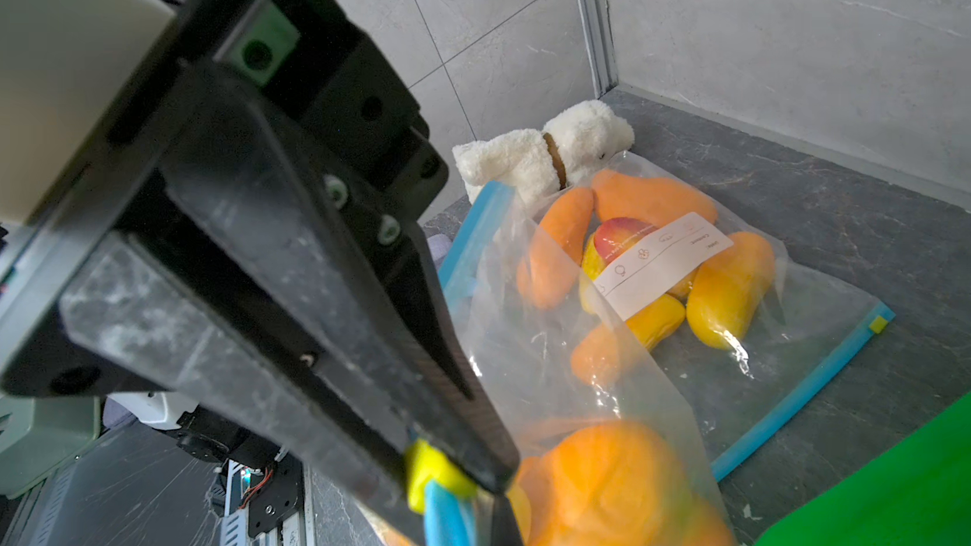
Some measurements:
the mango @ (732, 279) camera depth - 35.1 centimetres
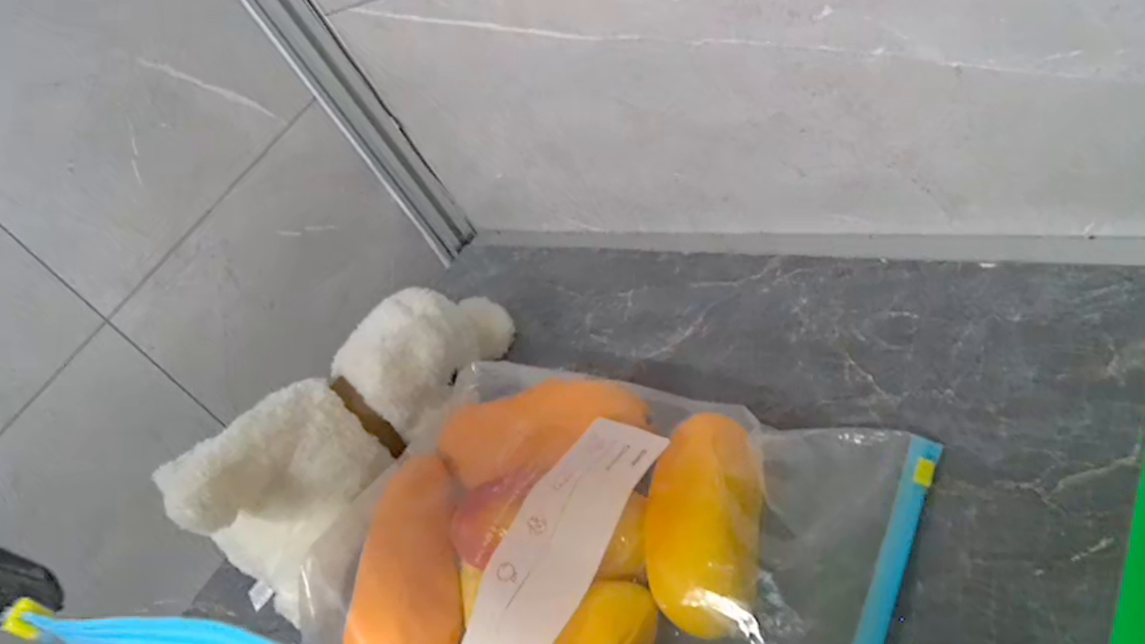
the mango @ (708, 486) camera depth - 43.8 centimetres
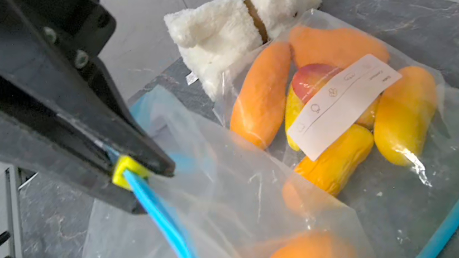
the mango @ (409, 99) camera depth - 40.6 centimetres
